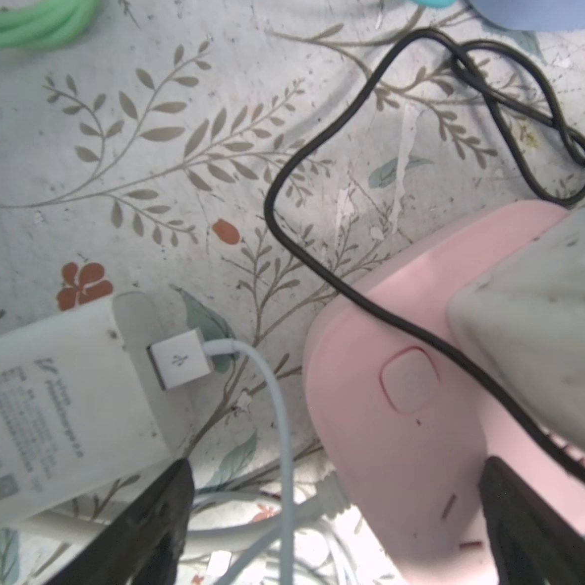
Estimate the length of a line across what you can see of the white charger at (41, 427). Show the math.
True size ≈ 4.3 cm
Edge pixels: (7, 333), (68, 499)
Size in the image = √((68 − 7)² + (499 − 333)²) = 177 px
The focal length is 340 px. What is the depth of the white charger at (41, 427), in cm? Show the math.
Distance = focal length × true size / size in the image = 340 × 4.3 / 177 = 8.3 cm
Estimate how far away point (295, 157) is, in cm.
11.3
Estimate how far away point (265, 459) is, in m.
0.119
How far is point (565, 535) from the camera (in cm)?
6.7
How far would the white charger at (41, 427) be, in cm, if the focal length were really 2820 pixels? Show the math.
Distance = focal length × true size / size in the image = 2820 × 4.3 / 177 = 68.5 cm
